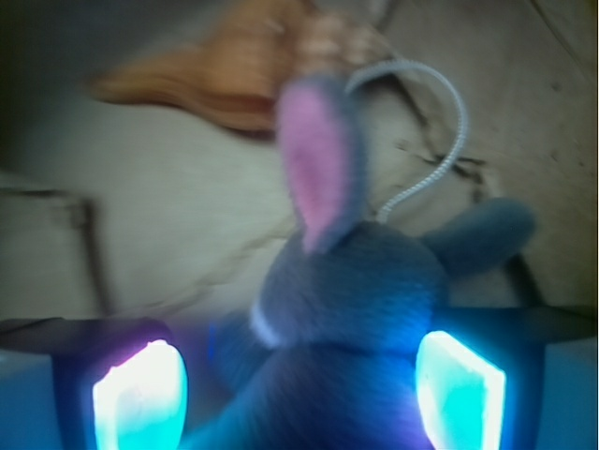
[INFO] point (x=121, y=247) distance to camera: 89 millimeters
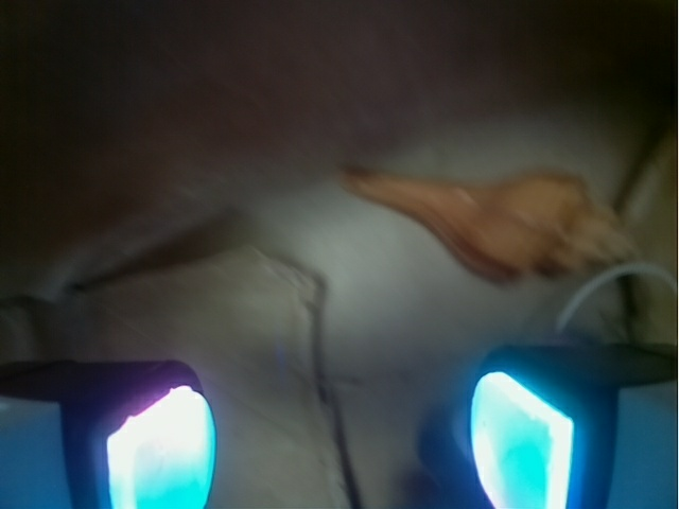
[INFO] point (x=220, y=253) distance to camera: 121 millimeters
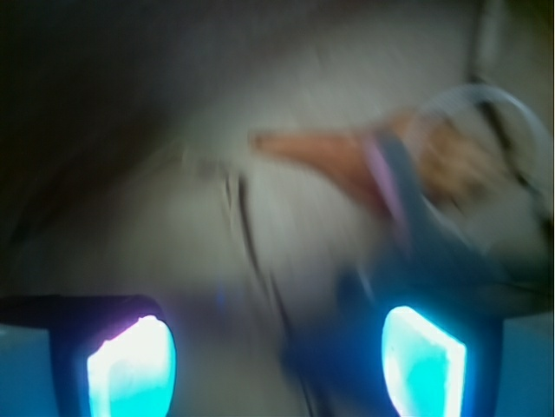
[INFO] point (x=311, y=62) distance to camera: 109 millimeters
